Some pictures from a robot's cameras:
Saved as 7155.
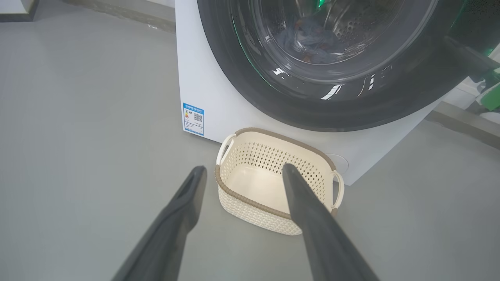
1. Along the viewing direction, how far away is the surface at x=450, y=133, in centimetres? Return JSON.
{"answer_cm": 103.9}
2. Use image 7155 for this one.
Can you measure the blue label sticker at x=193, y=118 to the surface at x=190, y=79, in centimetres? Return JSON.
{"answer_cm": 13.1}
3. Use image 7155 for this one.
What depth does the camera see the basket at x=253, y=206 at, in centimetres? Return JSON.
{"answer_cm": 36.2}
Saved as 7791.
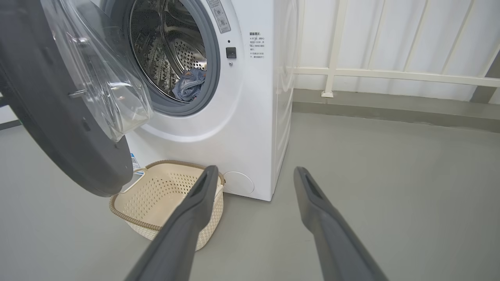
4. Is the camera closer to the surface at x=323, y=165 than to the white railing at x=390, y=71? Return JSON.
{"answer": true}
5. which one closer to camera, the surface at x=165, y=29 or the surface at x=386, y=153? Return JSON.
{"answer": "surface at x=165, y=29"}
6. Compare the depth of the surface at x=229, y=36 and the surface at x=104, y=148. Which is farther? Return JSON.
{"answer": "surface at x=229, y=36"}
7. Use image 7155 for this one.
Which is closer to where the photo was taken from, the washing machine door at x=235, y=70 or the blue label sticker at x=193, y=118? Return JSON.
{"answer": "washing machine door"}
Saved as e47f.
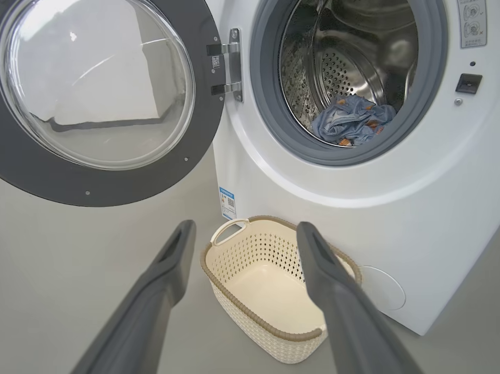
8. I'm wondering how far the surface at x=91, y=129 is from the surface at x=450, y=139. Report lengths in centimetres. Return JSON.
{"answer_cm": 48.8}
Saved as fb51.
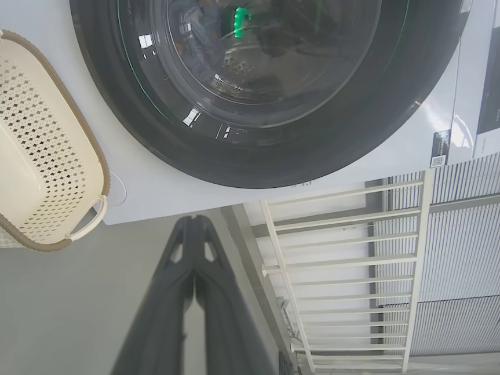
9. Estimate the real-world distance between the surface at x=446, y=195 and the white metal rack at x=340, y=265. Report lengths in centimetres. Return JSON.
{"answer_cm": 70.0}
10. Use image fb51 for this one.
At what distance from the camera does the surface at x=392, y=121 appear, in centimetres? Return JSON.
{"answer_cm": 38.7}
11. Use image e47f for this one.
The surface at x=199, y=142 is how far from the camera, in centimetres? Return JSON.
{"answer_cm": 52.1}
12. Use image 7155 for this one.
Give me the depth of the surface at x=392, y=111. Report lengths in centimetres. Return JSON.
{"answer_cm": 35.0}
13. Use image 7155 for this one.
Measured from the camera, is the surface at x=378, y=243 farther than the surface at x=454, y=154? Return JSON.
{"answer": false}
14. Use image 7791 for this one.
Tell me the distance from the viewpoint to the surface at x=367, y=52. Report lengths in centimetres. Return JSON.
{"answer_cm": 100.5}
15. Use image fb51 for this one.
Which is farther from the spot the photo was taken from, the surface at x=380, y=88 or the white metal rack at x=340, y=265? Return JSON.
{"answer": "white metal rack at x=340, y=265"}
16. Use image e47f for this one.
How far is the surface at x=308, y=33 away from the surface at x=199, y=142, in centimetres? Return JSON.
{"answer_cm": 40.1}
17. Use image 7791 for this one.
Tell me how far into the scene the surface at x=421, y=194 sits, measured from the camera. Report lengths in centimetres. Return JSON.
{"answer_cm": 60.3}
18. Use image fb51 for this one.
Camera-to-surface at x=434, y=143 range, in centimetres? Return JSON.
{"answer_cm": 45.7}
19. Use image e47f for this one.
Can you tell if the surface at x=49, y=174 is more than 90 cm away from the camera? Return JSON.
{"answer": false}
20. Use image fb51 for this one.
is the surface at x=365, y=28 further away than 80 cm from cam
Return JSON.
{"answer": false}
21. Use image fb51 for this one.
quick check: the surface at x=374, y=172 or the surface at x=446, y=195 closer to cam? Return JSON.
{"answer": "surface at x=374, y=172"}
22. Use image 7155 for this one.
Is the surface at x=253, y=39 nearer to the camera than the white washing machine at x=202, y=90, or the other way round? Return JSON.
{"answer": "surface at x=253, y=39"}
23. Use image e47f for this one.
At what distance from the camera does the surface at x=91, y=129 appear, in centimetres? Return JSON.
{"answer_cm": 36.0}
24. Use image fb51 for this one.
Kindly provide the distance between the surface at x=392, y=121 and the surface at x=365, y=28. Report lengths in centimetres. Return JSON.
{"answer_cm": 12.1}
